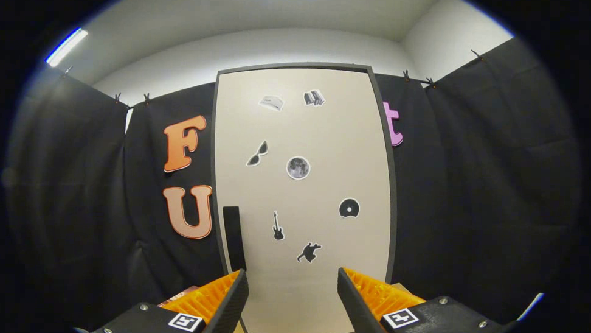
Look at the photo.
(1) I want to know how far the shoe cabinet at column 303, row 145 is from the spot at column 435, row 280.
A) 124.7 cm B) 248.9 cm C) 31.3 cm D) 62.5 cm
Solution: A
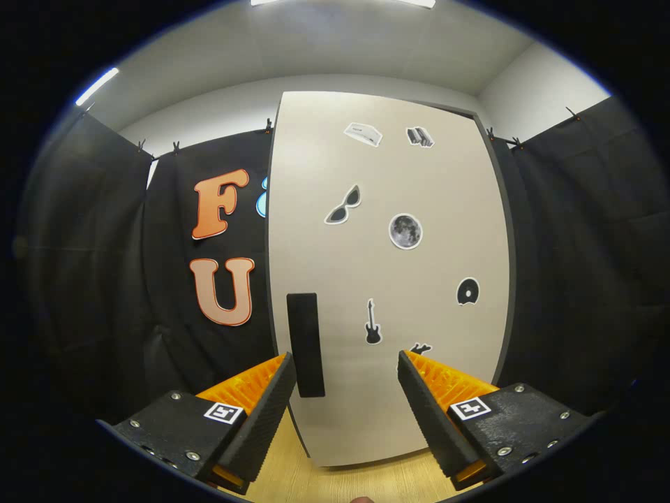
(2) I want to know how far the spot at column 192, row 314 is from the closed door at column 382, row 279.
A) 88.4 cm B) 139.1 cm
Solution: A
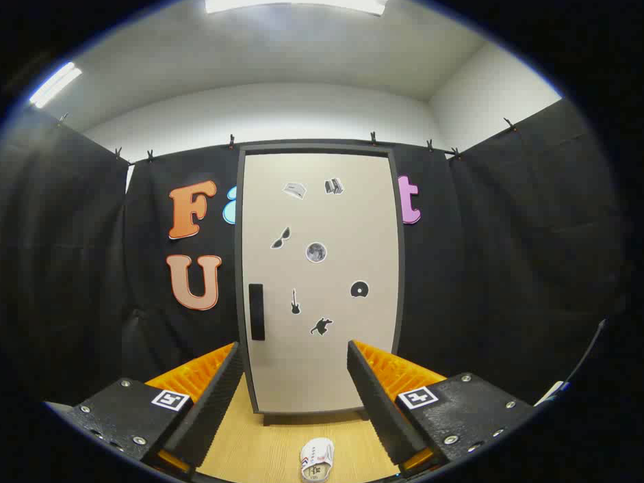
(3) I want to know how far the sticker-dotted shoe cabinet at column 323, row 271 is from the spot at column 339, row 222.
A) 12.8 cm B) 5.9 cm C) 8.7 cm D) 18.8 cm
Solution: A
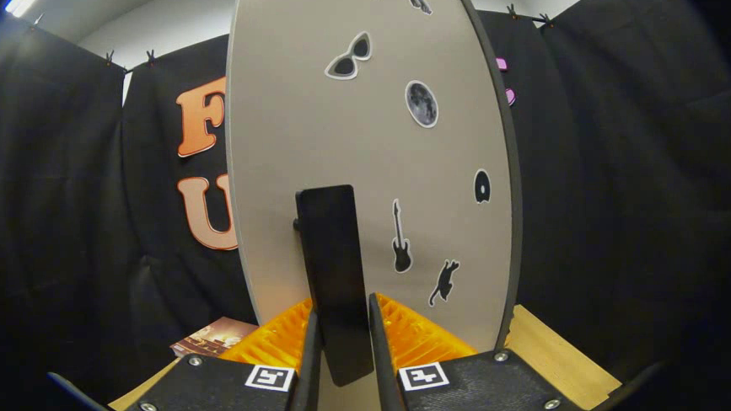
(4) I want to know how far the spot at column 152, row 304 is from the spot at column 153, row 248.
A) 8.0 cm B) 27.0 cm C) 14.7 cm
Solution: B
